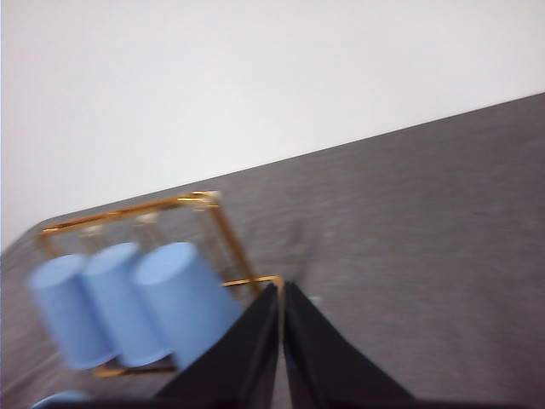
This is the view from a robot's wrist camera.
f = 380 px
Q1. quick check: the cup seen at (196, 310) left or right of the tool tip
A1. Left.

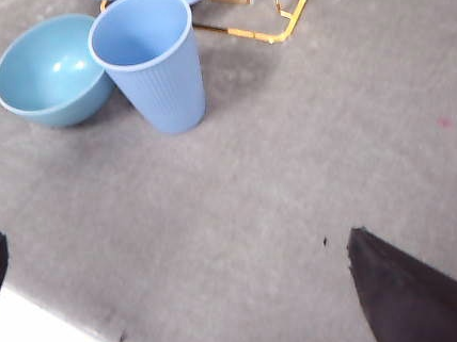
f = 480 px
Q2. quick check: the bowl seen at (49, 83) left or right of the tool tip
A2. Left.

